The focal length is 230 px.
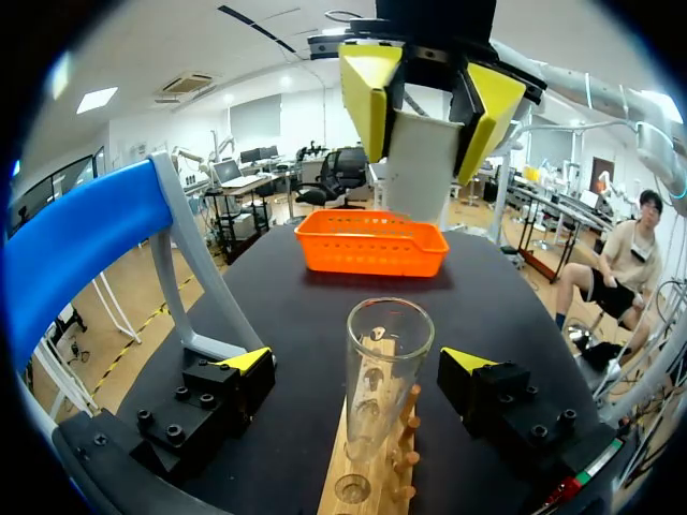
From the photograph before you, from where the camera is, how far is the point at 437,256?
0.404 m

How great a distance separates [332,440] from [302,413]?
0.152 feet

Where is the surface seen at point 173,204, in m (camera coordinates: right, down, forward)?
(-0.159, -0.056, 0.148)

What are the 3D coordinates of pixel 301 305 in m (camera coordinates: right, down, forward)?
(-0.089, 0.062, 0.373)

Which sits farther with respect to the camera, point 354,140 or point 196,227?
point 354,140

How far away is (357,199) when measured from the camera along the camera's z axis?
3.728m

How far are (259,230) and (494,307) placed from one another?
260.2 centimetres

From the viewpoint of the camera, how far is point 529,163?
12.762 ft

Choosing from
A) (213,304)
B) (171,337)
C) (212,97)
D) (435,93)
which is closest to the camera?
(171,337)

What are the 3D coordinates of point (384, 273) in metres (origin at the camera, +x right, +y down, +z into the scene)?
(0.060, 0.010, 0.444)

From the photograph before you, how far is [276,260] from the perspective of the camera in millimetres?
507

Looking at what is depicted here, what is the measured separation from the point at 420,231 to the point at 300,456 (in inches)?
19.61

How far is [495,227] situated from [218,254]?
3.020 metres

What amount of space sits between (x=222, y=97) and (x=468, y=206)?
560.4cm

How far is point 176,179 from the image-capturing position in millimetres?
149

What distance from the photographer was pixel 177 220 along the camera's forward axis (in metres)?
0.154

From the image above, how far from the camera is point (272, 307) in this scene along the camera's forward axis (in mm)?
367

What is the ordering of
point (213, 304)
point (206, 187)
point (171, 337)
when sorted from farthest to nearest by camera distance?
point (206, 187)
point (213, 304)
point (171, 337)

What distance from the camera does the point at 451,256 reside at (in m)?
0.514

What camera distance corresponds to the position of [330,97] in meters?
4.058

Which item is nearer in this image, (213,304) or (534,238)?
(213,304)

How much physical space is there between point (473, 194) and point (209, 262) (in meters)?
5.161
